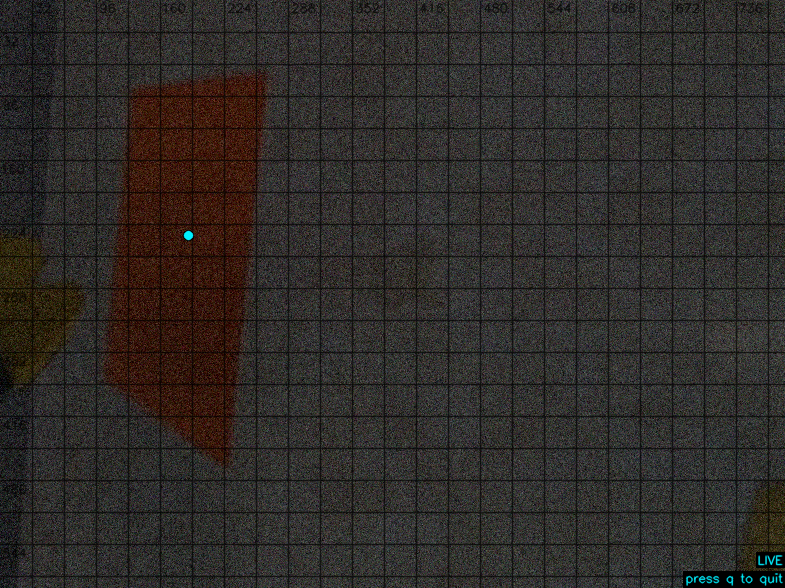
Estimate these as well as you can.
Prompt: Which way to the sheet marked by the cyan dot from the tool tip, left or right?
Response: From what I can see, left.

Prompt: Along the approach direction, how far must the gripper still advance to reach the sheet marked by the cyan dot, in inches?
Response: 15.5 inches from the fingertips.

